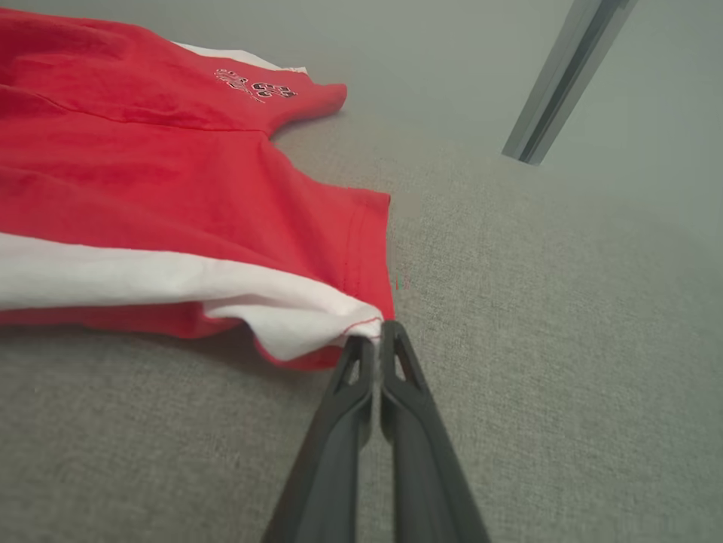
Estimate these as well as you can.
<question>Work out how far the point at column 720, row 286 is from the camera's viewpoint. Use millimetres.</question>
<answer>I'd say 272 mm.</answer>
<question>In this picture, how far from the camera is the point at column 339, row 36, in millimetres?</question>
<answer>About 578 mm.</answer>
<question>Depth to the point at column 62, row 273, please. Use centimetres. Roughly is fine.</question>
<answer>Approximately 13 cm.</answer>
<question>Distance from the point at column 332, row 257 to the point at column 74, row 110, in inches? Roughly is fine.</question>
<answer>Close to 7 in.</answer>
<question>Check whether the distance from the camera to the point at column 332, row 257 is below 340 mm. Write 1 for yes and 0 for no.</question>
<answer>1</answer>
